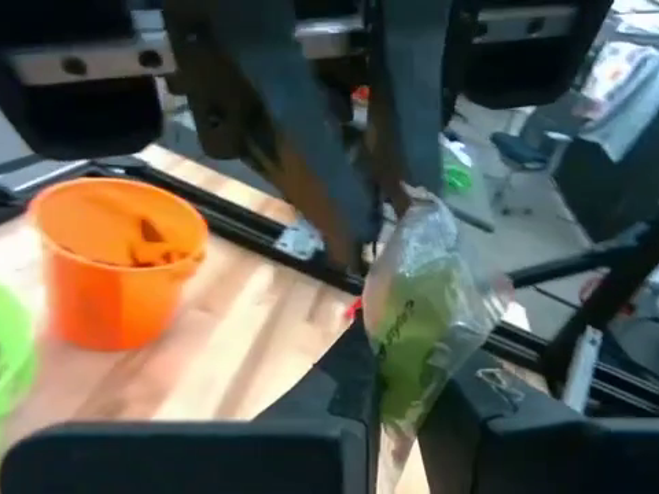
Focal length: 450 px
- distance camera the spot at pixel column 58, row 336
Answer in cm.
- 42.9 centimeters.
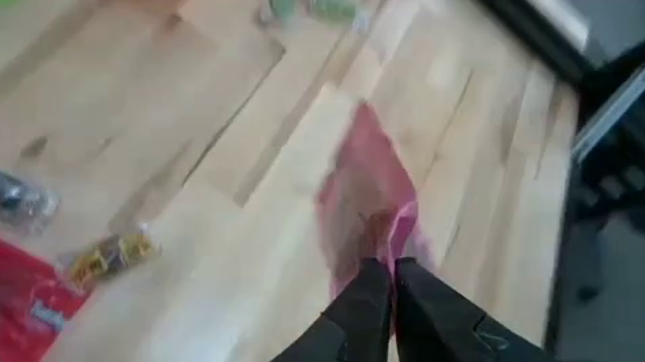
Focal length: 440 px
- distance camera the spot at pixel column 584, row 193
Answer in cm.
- 74.0 centimeters.
